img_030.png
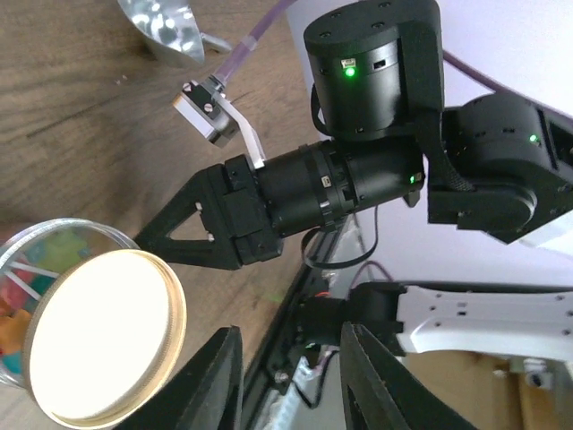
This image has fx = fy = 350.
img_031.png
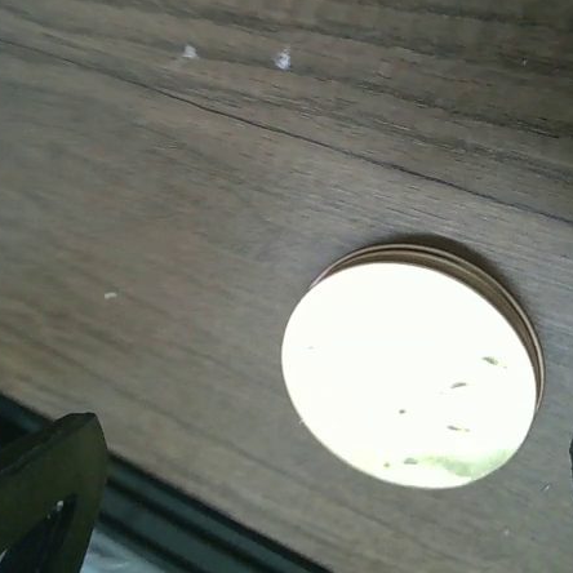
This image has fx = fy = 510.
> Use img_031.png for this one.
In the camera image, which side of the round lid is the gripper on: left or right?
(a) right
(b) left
b
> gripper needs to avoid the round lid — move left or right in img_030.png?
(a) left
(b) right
b
